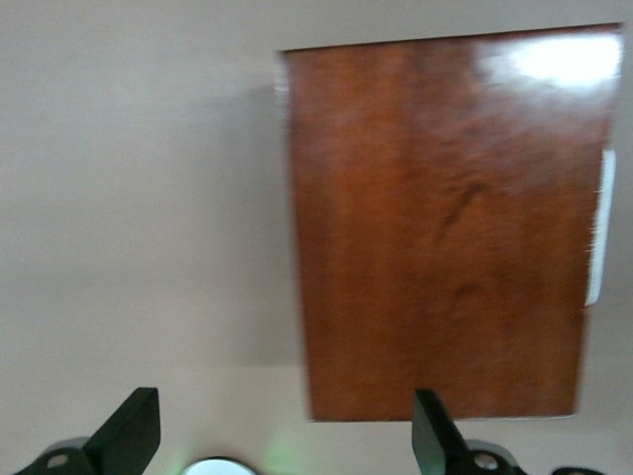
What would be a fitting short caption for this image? Gripper facing a glossy brown panel
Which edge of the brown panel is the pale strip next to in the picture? The pale strip is next to the right edge of the brown panel.
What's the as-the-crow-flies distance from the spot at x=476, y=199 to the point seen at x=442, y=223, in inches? In the real scene, the spot at x=476, y=199 and the point seen at x=442, y=223 are separated by 1.3 inches, point to point.
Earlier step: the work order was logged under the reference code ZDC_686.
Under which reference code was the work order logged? The work order was logged under ZDC_686.
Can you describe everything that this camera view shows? A reddish-brown, glossy panel that looks like wood stands out against a plain pale surface, with a bright glare in its upper right corner and a pale strip along its right edge. Two dark gripper fingers reach in from the bottom of the view. Between them, part of a round, whitish object shows at the bottom edge.
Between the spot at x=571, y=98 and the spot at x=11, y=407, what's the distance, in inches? The real-world distance between the spot at x=571, y=98 and the spot at x=11, y=407 is approximately 35.3 inches.
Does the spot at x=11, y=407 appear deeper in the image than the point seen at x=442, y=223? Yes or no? yes
